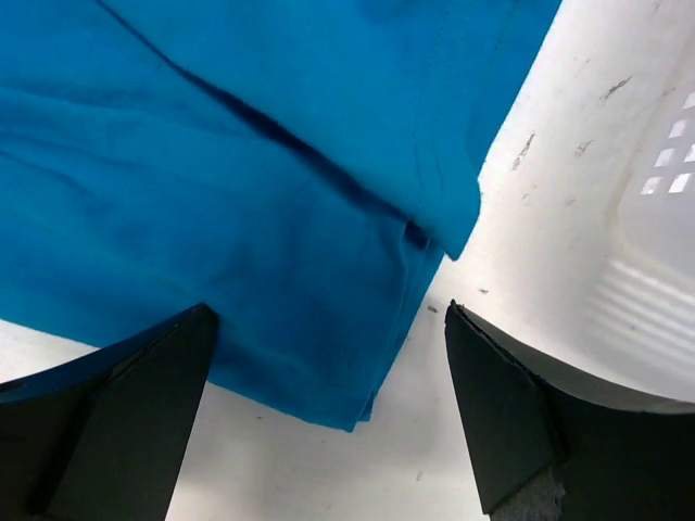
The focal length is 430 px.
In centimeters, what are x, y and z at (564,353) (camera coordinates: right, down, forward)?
(9.2, 3.7, 18.0)

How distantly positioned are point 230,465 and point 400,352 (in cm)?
7.9

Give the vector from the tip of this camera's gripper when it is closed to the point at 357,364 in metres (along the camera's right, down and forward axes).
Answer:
(0.010, 0.020, 0.010)

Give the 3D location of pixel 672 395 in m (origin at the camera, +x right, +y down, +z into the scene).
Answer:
(0.150, 0.060, 0.194)

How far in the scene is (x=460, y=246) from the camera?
158 millimetres

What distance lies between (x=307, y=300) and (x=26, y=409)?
99 mm

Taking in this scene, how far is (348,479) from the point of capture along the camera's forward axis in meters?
0.17

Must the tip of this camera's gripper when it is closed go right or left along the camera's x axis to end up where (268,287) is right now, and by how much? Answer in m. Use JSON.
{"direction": "left", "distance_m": 0.022}

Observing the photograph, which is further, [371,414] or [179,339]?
[371,414]

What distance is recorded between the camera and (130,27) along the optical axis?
0.13m

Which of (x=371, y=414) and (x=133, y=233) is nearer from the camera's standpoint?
(x=133, y=233)

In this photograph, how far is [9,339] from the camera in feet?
0.47

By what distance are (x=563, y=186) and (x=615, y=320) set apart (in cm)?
6.5

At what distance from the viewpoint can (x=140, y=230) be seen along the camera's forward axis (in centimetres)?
13.9

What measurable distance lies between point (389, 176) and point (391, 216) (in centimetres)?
1.5

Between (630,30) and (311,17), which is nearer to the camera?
(311,17)

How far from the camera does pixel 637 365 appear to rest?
188 mm

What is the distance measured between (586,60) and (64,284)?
0.658 feet

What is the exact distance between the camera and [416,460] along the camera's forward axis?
17.8 cm

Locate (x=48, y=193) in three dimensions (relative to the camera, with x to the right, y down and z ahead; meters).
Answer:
(-0.094, -0.023, 0.132)

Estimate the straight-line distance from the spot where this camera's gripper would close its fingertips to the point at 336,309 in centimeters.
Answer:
0.7

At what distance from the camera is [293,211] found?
148 millimetres

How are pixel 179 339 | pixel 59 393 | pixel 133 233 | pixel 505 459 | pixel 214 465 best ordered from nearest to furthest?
pixel 59 393, pixel 505 459, pixel 179 339, pixel 133 233, pixel 214 465

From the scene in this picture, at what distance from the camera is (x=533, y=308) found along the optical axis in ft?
0.57

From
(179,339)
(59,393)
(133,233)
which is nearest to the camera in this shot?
(59,393)

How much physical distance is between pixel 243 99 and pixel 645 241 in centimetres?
15.4

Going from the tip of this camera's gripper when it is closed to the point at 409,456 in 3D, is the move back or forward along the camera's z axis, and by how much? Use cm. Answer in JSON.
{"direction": "forward", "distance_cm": 2.8}
